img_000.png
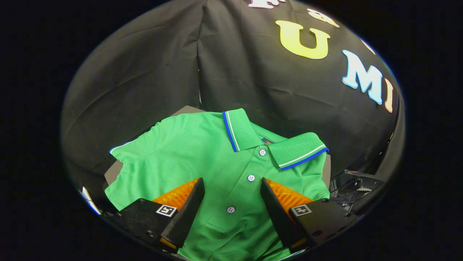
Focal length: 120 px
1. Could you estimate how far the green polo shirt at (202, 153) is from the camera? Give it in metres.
Roughly 0.173 m.
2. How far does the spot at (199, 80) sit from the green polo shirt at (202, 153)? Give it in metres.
Roughly 0.696 m in a straight line.
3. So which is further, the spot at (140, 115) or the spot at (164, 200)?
The more distant is the spot at (140, 115).
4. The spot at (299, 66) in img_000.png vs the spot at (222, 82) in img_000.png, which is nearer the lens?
The spot at (299, 66) in img_000.png sits closer.
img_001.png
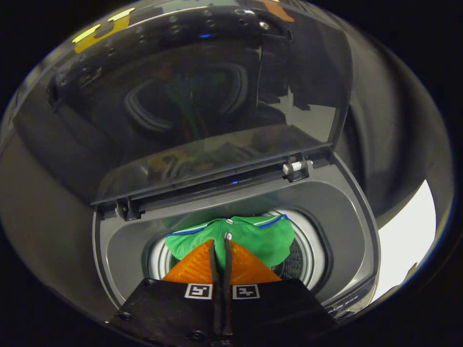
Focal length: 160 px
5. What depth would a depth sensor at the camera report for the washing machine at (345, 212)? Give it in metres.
I'd estimate 0.165 m.
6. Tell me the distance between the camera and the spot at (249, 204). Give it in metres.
I'd estimate 0.206 m.
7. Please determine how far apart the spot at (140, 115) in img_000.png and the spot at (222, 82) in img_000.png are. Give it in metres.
I'd say 0.544 m.
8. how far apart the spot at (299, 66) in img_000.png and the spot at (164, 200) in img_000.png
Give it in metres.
Estimated: 0.744 m.
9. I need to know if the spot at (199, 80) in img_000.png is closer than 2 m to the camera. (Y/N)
Y
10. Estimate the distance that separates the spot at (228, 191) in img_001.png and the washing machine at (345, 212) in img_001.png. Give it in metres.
Straight line: 0.173 m.
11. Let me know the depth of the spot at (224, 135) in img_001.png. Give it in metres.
Depth: 0.168 m.
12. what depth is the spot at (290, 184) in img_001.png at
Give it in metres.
Looks like 0.200 m.
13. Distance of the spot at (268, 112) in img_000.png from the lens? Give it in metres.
The camera is 0.723 m from the spot at (268, 112) in img_000.png.
